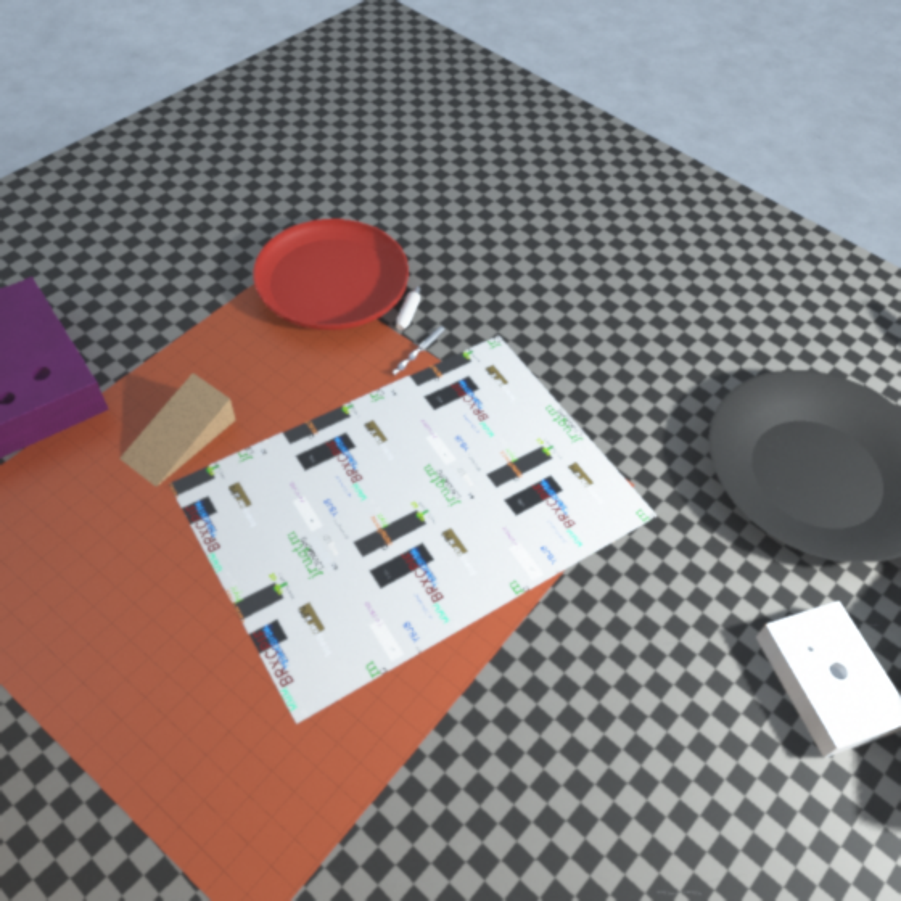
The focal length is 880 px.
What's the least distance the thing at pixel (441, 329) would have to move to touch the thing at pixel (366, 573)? 0.4 centimeters
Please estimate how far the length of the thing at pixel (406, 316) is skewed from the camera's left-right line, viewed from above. 74 degrees
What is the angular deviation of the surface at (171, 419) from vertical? 72 degrees
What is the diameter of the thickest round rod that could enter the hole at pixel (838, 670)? 1.3 centimeters
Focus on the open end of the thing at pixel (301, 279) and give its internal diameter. 13.2 centimeters
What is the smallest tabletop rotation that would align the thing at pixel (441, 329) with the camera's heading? 33 degrees
